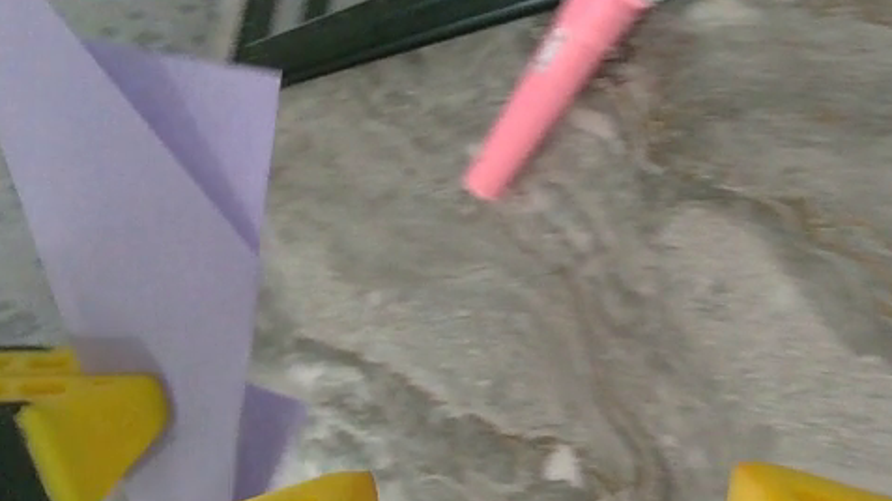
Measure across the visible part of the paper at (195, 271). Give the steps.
Real span ≈ 13.5 cm
Endpoints: (116, 45), (269, 479)
Span in pixels = √((269 - 116)² + (479 - 45)²) = 460 px
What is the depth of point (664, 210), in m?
0.329
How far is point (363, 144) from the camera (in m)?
0.504
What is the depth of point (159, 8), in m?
0.740
